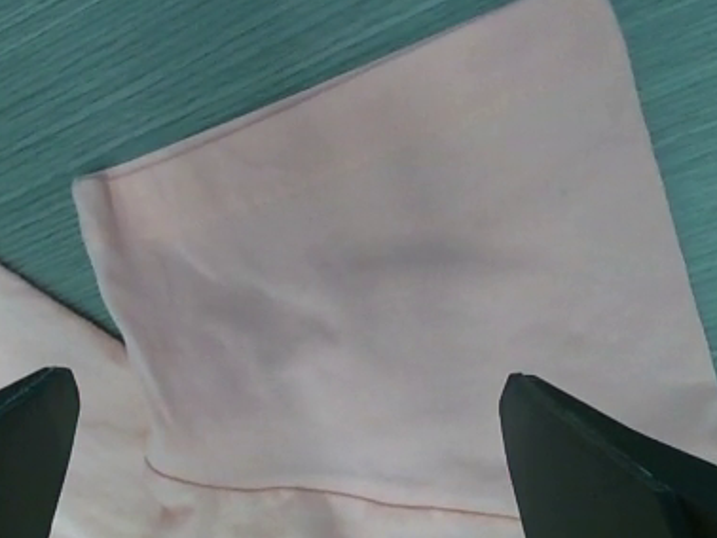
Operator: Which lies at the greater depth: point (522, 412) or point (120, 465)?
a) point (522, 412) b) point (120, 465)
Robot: b
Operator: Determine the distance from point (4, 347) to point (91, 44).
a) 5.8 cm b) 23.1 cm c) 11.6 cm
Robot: c
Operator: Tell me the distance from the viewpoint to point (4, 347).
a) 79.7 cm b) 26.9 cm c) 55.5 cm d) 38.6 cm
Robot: b
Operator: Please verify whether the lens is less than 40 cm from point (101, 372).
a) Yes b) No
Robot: a
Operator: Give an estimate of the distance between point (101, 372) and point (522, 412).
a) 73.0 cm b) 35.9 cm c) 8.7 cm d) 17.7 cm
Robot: d
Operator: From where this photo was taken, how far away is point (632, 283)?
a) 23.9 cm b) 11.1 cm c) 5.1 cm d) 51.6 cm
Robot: a
